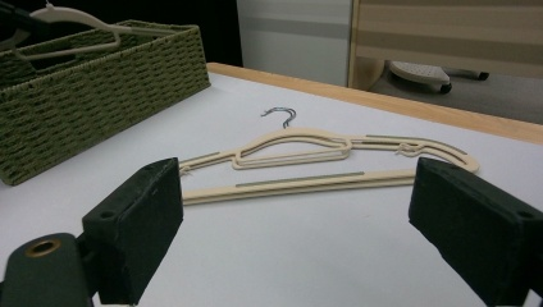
Tell me how far into the scene point (x=23, y=17) sits, measured from the camera. (Unit: cm) A rough figure will do.

40 cm

Quick check: how far is point (x=319, y=253) from point (x=183, y=90)? (Unit: cm) A rough figure will do.

42 cm

I'd like to know the distance between point (x=23, y=17) and point (x=256, y=102). (Unit: cm) A rough figure will do.

37 cm

Estimate depth: point (x=498, y=278). (Unit: cm) A rough figure will do.

7 cm

Work out how far point (x=319, y=253) is from the camera's viewpoint. (Unit: cm) A rough figure will do.

26 cm

Which is closest to the camera between point (x=183, y=90) and point (x=53, y=104)?

point (x=53, y=104)

Tell me the distance between the camera and point (x=173, y=210). (Unit: cm) A rough figure will do.

9 cm

Report the depth value at point (x=256, y=102). (Unit: cm) A rough figure will do.

51 cm

